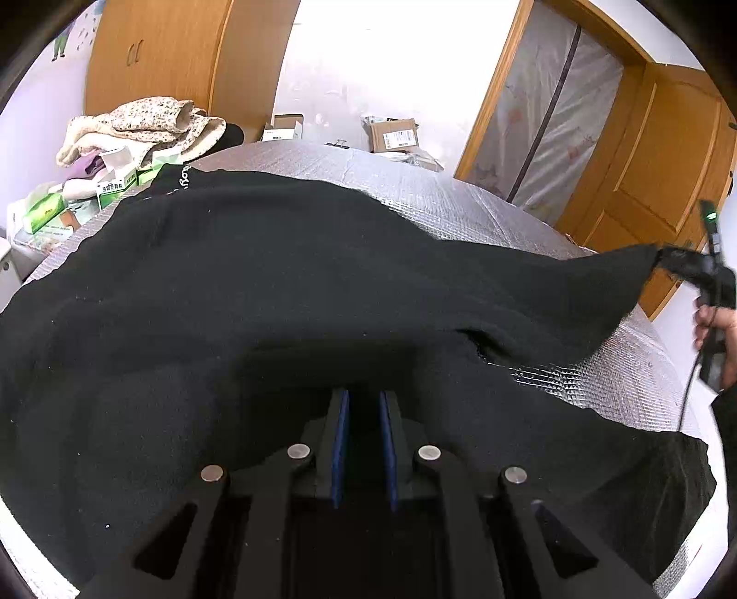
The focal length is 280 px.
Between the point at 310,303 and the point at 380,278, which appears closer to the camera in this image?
the point at 310,303

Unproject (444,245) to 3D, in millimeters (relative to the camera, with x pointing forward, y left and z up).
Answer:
(228, -67, 65)

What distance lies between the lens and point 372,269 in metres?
0.168

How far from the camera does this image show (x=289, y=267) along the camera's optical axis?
155mm

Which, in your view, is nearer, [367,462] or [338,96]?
[367,462]

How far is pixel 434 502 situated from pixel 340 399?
0.053m

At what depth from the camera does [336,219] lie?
19.9 cm

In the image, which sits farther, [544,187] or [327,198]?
[544,187]

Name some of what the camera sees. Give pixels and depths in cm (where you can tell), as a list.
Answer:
- black garment (277, 277): 14.9 cm
- wooden door (668, 161)
- sleeve (576, 295)
- wardrobe (161, 55)
- silver quilted mat (461, 194): 43.8 cm

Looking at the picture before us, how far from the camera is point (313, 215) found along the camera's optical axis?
194mm

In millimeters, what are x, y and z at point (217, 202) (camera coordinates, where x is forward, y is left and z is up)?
(169, 106, 85)

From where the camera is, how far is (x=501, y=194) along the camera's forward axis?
1.451 metres

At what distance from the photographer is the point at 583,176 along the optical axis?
3.860ft

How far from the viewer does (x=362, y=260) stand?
0.173 m

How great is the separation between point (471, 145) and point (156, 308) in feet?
4.590

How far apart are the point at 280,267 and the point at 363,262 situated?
51 millimetres

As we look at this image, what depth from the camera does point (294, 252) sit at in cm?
16.5

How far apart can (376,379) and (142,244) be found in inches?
6.46
